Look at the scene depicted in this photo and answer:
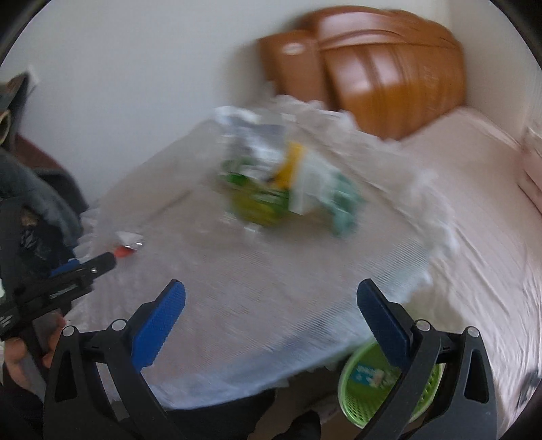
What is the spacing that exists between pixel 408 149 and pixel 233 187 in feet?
2.504

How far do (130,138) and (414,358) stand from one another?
688 mm

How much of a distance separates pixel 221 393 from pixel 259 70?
0.766 m

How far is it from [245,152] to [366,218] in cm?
17.3

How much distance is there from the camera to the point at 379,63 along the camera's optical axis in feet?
1.557

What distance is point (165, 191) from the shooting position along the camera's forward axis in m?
0.397

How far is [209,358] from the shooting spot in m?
0.196

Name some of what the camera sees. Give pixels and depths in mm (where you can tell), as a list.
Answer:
- wooden headboard [383,81]: 511 mm
- green bin [390,382]: 376 mm
- lace-covered table [271,271]
- pink bed [491,220]

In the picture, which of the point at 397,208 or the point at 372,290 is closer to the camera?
the point at 372,290

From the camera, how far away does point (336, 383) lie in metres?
0.711

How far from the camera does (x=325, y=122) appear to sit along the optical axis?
0.368 m

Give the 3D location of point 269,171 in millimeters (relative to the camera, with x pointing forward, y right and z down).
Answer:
(243, -1, -60)

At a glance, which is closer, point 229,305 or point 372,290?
point 372,290

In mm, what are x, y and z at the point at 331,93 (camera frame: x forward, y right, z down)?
(510, 179, -380)

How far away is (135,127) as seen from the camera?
461 millimetres

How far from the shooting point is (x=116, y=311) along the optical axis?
26.0cm

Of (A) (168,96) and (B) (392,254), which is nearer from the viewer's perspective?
(B) (392,254)

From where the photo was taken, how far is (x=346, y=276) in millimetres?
215
